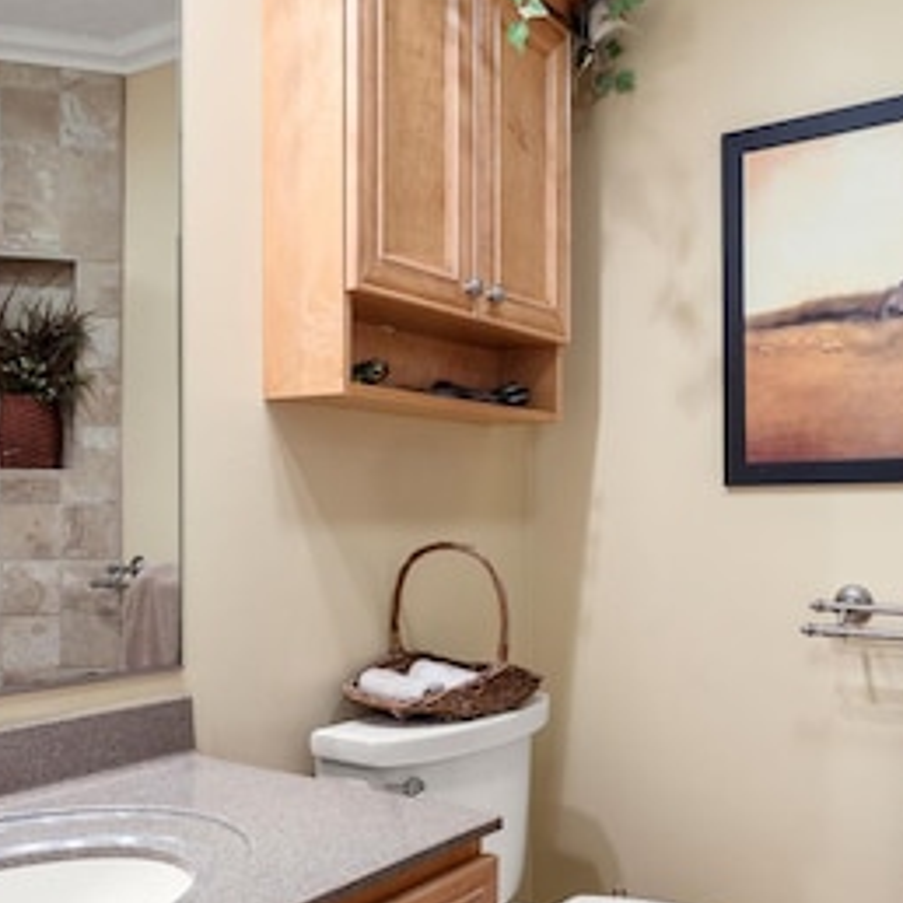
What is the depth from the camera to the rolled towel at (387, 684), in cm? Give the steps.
Opposite edges: (358, 677), (426, 693)
Real size across the view ~ 12.3 cm
Size in the image = sqrt((426 - 358)**2 + (693 - 677)**2) = 70 px
Focal length ~ 1000 px
Distance from the camera = focal length * real size / size in the image = 1000 * 12.3 / 70 = 175.7 cm
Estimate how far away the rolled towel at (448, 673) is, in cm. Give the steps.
Opposite edges: (409, 666), (477, 678)
Real size across the view ~ 12.4 cm
Size in the image = sqrt((477 - 409)**2 + (678 - 666)**2) = 69 px
Distance from the camera = focal length * real size / size in the image = 1000 * 12.4 / 69 = 179.7 cm
